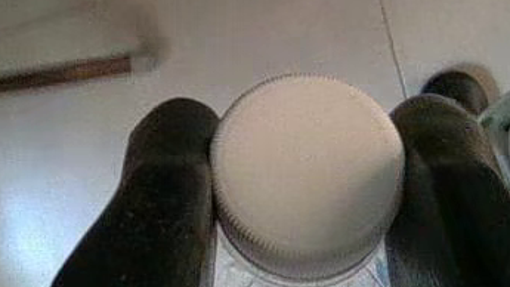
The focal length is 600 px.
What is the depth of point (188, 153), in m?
0.083
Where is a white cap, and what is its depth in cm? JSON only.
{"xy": [306, 153], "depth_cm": 8.3}
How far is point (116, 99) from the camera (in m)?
0.703
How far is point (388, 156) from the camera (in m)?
0.083
